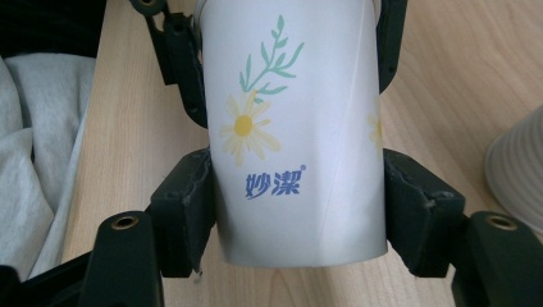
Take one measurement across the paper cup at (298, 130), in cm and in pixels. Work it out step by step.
Real span ≈ 4.9 cm
Edges: (209, 136), (379, 126)
Apparent span = √((379 - 209)² + (136 - 126)²) = 170 px
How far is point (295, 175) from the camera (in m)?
0.071
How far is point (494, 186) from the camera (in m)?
0.161
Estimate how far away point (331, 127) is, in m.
0.071
